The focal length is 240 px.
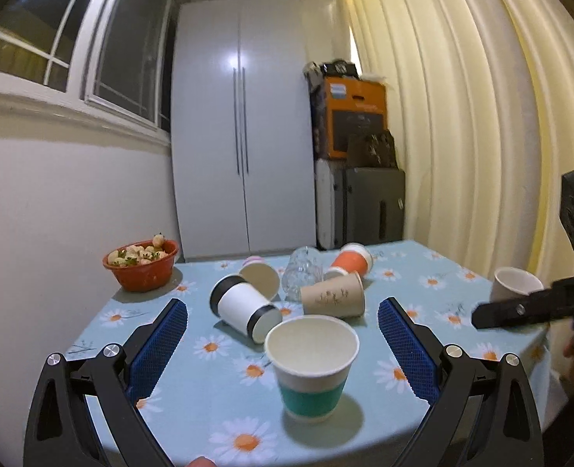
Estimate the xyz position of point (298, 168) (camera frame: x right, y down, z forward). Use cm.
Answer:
(8.5, -46.5, 167.2)

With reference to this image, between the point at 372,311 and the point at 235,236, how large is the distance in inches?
57.60

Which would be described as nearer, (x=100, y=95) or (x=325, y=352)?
(x=325, y=352)

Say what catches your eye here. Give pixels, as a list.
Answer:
- clear glass [303,273]
- teal band [312,399]

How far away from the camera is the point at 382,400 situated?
0.624 ft

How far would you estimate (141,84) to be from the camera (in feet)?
3.345

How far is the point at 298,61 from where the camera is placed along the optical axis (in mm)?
1462

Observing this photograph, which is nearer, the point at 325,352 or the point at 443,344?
the point at 325,352

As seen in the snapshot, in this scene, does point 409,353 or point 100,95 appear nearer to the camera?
point 409,353

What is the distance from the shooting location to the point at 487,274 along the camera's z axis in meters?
0.749

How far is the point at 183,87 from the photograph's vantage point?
4.540ft

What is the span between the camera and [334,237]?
5.179 feet

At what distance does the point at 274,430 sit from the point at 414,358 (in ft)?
0.585

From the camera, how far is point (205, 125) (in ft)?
4.883

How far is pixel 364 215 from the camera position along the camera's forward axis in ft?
4.227

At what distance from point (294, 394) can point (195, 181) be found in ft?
5.365

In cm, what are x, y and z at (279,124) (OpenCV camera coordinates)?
(-4.9, -76.6, 157.2)

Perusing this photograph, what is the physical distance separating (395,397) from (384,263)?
0.377 metres
